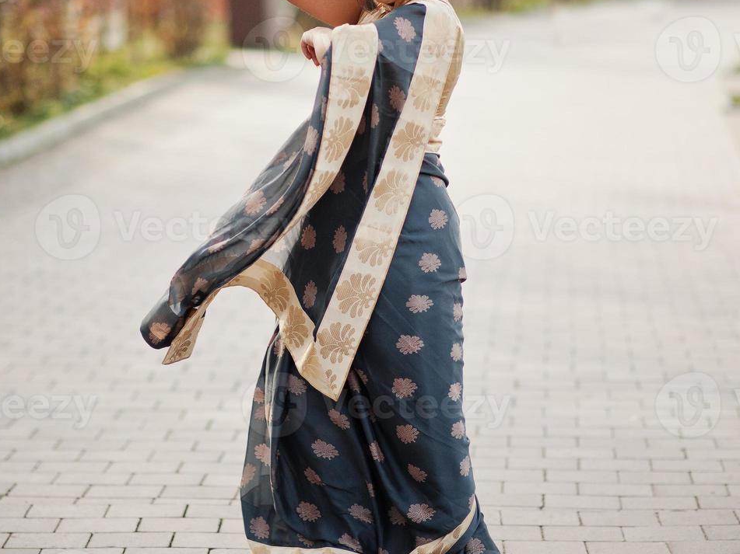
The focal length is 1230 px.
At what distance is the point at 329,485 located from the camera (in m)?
3.47

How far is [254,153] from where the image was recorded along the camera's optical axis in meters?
11.3

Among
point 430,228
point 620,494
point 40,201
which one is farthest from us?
point 40,201

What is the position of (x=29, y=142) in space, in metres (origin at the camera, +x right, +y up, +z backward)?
(-3.18, 1.26, -11.39)

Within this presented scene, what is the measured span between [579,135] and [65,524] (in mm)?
8641

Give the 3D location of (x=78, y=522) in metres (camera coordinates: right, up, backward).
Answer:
(-0.97, -0.82, -4.11)

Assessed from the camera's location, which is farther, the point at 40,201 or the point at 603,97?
the point at 603,97

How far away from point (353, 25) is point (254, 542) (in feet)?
5.02

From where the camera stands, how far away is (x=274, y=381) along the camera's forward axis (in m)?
3.50

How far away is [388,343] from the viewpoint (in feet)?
10.9

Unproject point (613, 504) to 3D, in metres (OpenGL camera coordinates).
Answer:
(0.84, -0.78, -4.27)

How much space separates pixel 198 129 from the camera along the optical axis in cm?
1261

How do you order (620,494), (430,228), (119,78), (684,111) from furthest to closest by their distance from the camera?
(119,78), (684,111), (620,494), (430,228)

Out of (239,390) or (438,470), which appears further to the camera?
(239,390)

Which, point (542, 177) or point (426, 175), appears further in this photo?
point (542, 177)

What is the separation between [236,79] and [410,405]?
13574 millimetres

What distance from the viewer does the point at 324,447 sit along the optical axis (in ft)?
11.3

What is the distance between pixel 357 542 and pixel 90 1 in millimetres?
12685

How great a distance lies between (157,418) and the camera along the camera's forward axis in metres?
5.14

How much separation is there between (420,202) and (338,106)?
14.0 inches

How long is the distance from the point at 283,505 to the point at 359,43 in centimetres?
134

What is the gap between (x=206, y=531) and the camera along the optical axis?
404 cm

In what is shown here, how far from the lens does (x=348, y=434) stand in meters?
3.42
